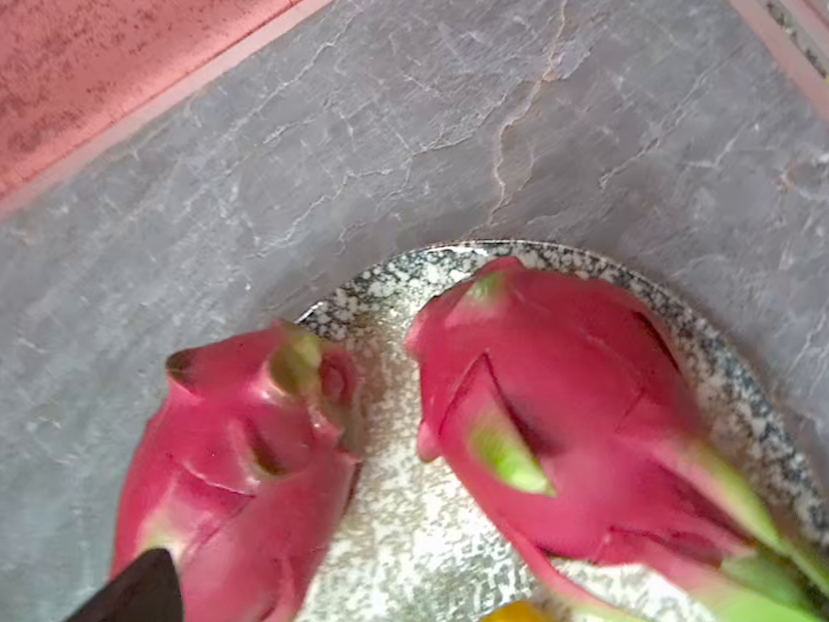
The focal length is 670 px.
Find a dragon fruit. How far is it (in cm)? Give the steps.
Position in the image: (557, 396)
Endpoints: (540, 580), (702, 424)
Size in pixels = sqrt((702 - 540)^2 + (580 - 424)^2) = 225 px
Real size: about 7.5 cm
Distance = focal length * real size / size in pixels = 670 * 7.5 / 225 = 22.3 cm
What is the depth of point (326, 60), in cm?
40.9
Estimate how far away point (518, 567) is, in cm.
27.2
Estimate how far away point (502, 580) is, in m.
0.27
